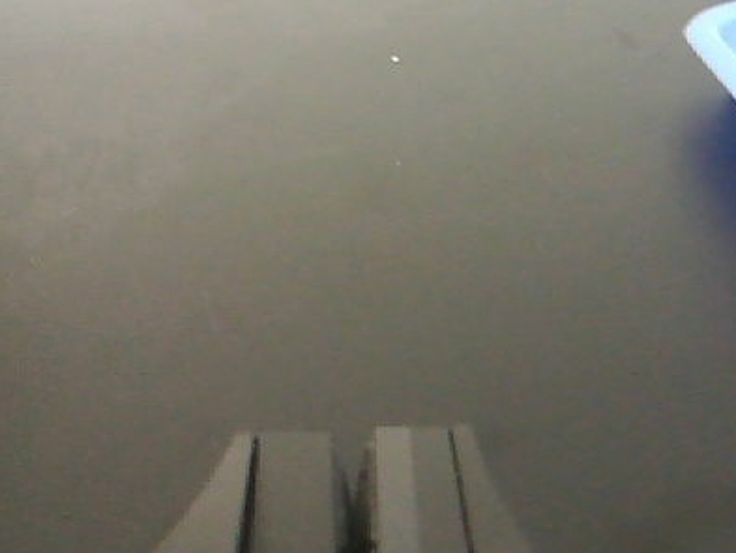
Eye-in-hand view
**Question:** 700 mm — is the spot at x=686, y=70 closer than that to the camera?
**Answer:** yes

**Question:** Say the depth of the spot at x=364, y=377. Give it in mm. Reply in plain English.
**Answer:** The z-distance from the camera to the spot at x=364, y=377 is 315 mm.

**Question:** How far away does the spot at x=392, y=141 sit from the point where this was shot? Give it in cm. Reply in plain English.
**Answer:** The camera is separated from the spot at x=392, y=141 by 44.5 cm.

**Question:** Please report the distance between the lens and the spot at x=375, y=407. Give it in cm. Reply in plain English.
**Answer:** From the viewpoint of this photo, the spot at x=375, y=407 is 30.3 cm away.

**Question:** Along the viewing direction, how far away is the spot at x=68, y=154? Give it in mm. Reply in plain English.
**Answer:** Looking through the camera, the spot at x=68, y=154 is about 476 mm away.

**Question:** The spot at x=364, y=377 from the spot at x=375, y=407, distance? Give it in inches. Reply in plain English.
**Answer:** Straight-line distance, the spot at x=364, y=377 to the spot at x=375, y=407: 0.6 in.

